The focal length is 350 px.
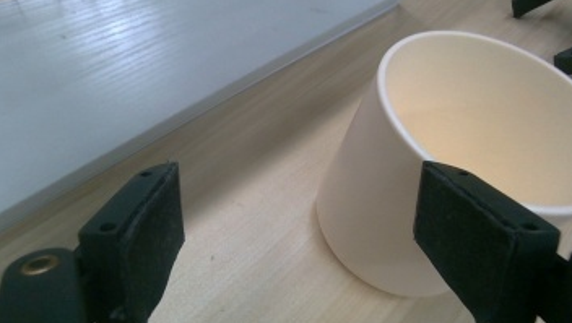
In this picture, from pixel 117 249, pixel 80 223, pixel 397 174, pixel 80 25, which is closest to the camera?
pixel 117 249

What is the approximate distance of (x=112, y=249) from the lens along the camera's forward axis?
0.205 ft

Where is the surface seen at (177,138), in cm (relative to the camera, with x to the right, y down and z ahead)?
(-6.3, -1.3, 20.2)

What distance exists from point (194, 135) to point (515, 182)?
0.16m

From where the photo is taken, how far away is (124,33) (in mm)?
226

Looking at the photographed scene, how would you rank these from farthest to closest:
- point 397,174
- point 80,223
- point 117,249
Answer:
1. point 80,223
2. point 397,174
3. point 117,249

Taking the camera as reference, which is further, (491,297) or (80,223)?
(80,223)

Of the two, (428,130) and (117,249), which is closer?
(117,249)

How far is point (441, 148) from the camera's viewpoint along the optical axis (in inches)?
6.96

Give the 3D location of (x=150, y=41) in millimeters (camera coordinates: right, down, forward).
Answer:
(-89, -79, 225)

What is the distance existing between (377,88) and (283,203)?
9.2 cm

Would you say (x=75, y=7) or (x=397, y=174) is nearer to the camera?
(x=397, y=174)

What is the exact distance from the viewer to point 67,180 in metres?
0.16

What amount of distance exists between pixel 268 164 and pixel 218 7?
0.444ft

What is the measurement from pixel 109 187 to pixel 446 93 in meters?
0.17

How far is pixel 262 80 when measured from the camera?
240mm

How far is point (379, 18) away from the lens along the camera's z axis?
312 mm

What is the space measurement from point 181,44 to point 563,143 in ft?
0.68

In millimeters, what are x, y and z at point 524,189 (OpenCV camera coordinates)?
(92, 11, 142)

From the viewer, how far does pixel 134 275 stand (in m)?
0.07

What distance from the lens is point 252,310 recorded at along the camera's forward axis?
0.15 metres

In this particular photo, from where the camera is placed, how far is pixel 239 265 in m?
0.17

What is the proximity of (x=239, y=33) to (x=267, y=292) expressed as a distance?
0.17 m
